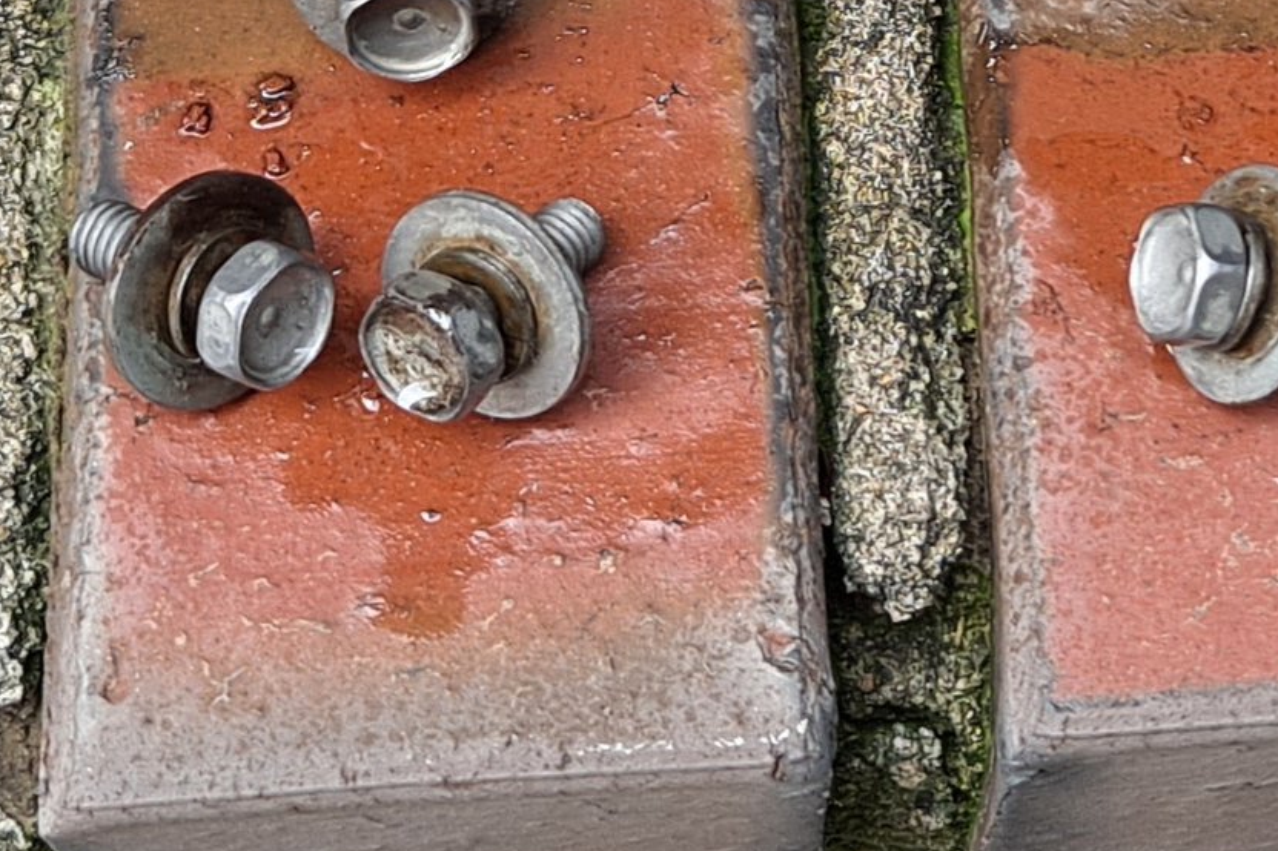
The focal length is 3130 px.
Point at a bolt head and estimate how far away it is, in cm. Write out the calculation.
Location: (433, 344)
Endpoints: (395, 278), (470, 412)
Span in pixels = sqrt((470 - 395)^2 + (412 - 278)^2) = 154 px
True span ≈ 1.2 cm
Distance = focal length * true span / span in pixels = 3130 * 1.2 / 154 = 24.4 cm
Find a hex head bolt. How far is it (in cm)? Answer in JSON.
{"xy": [1257, 284], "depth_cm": 24.0}
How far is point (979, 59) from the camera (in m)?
0.260
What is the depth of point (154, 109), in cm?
25.7
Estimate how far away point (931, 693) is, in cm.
25.7
